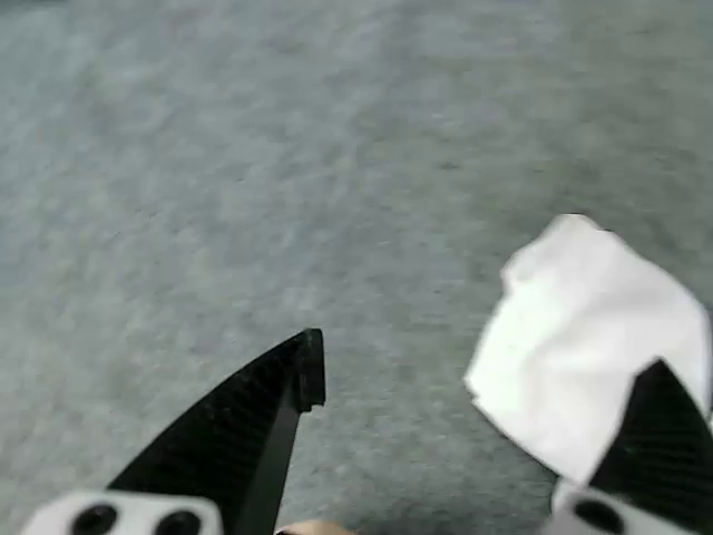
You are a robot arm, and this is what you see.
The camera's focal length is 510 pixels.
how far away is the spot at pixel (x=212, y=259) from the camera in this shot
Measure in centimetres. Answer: 27.3 centimetres.
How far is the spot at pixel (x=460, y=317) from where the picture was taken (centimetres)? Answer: 27.4 centimetres.
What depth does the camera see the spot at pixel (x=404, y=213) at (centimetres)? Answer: 26.8 centimetres.
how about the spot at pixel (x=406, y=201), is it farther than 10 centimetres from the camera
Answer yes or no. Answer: Yes.
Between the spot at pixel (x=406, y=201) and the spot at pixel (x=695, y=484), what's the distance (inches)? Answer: 8.0 inches.
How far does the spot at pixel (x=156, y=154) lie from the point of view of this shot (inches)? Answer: 10.6 inches.
